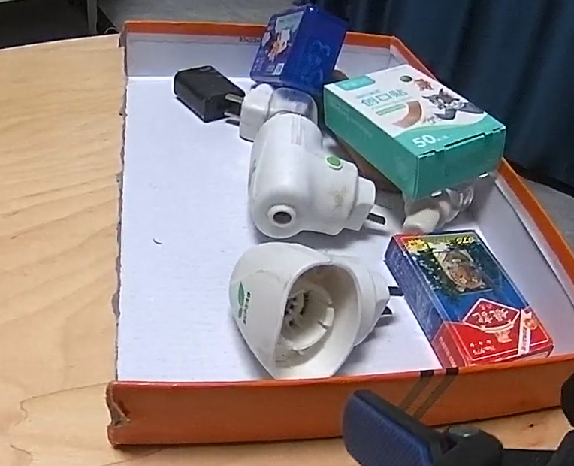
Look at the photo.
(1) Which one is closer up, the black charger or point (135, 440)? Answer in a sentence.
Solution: Depth-wise, of the black charger and point (135, 440), the nearer is point (135, 440).
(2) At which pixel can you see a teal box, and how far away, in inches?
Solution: (415, 124), 13.1 inches
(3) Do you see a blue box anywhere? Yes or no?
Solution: Yes
